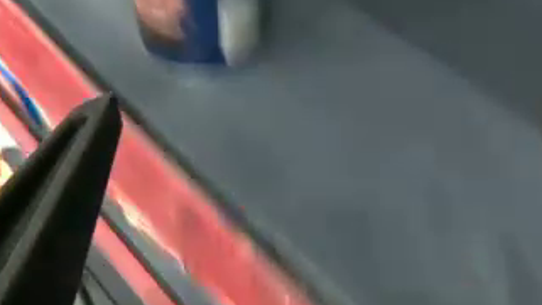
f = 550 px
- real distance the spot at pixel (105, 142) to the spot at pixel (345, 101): 0.211 m.
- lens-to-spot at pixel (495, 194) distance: 0.273 m.
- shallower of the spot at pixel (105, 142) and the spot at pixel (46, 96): The spot at pixel (105, 142).
